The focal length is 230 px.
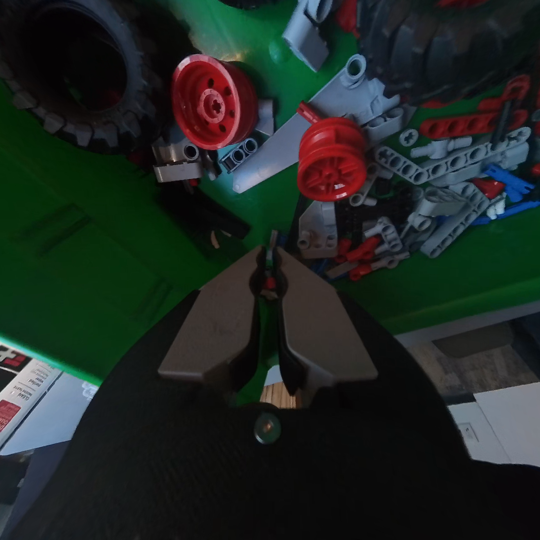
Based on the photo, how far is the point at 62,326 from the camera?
79 mm

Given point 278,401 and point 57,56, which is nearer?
point 57,56

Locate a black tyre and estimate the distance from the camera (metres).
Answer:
(73, 73), 0.102 metres

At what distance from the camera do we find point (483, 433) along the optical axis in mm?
1706

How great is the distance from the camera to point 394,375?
0.064m

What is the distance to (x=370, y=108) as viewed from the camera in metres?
0.104

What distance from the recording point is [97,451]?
0.050 meters

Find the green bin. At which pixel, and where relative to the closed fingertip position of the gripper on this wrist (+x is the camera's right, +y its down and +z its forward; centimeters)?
(87, 263), offset (-7.4, 1.2, -6.0)

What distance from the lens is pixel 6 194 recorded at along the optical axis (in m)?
0.077

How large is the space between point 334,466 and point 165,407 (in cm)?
4.1

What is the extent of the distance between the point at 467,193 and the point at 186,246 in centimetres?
15.9

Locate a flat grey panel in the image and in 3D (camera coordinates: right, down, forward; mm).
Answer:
[280, 152], at (5, -62, 118)

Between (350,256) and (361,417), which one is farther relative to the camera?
(350,256)

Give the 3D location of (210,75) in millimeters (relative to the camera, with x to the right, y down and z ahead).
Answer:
(-24, -79, 92)

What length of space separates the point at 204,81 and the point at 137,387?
0.115 metres

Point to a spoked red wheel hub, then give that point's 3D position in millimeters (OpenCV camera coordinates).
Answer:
(331, 159), at (27, -49, 101)

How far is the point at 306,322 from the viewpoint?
8.1cm

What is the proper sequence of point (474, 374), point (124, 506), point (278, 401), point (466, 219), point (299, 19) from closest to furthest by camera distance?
point (124, 506) < point (299, 19) < point (466, 219) < point (278, 401) < point (474, 374)

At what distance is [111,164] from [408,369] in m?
0.153

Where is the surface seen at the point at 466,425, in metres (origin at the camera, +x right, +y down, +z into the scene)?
(1.567, 1.246, 1.810)

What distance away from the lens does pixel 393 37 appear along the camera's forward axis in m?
0.064
